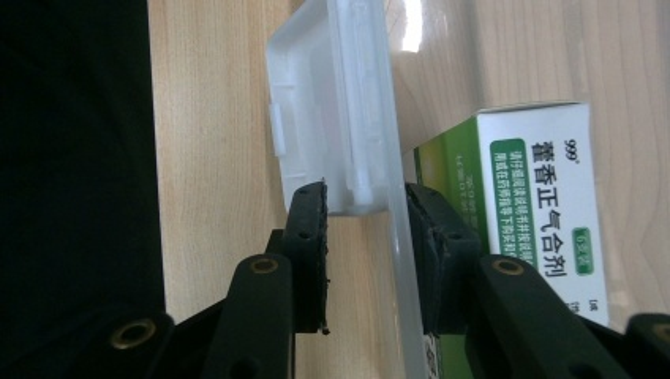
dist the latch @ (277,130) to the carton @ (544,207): 0.081 metres
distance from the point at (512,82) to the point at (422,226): 0.139 metres
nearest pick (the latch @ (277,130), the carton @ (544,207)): the carton
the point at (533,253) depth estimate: 0.086 metres
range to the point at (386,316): 0.181 metres
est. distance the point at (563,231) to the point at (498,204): 0.017 metres
